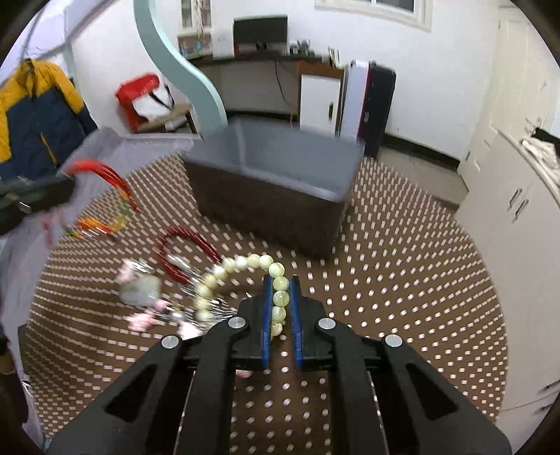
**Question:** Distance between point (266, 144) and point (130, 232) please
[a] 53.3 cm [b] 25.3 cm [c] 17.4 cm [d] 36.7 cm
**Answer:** c

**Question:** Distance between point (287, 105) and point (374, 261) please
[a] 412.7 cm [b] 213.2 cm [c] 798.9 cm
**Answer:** b

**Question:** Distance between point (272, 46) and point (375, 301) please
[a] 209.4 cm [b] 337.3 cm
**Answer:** a

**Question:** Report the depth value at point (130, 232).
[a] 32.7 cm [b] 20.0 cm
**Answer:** b

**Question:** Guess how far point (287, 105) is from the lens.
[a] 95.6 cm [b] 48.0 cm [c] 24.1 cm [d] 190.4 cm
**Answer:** d

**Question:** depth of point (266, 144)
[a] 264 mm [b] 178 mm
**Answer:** b

